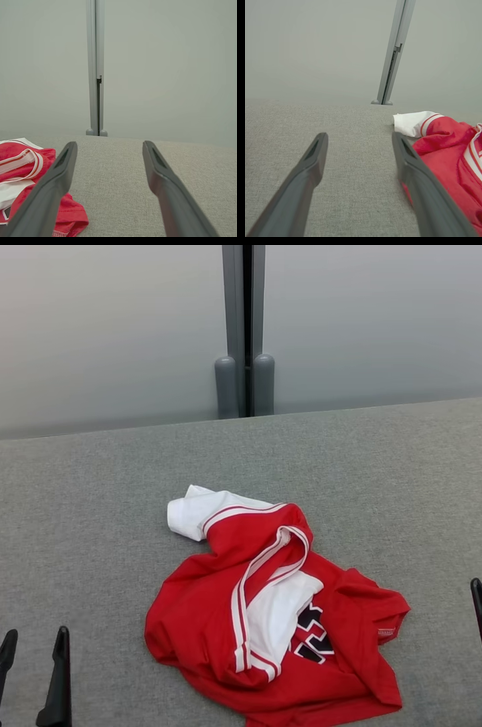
**Which sits in front relative to the camera, the table @ column 116, row 184 or pixel column 212, row 95?**
Of the table @ column 116, row 184 and pixel column 212, row 95, the one in front from the camera's view is the table @ column 116, row 184.

**closest to cam between pixel column 174, row 30 and the jersey @ column 15, row 169?**
Checking pixel column 174, row 30 against the jersey @ column 15, row 169, the one with less depth is the jersey @ column 15, row 169.

**Pixel column 82, row 227 nearer to the lens than pixel column 170, row 129?**
Yes

**Find the depth of pixel column 155, row 56. No need to be exact.**
The depth at pixel column 155, row 56 is 70 cm.

**Pixel column 139, row 140 — depth? No need to be exact.**
The estimated depth of pixel column 139, row 140 from the camera is 48 cm.

**is pixel column 18, row 116 further away than 38 cm from cam**
Yes

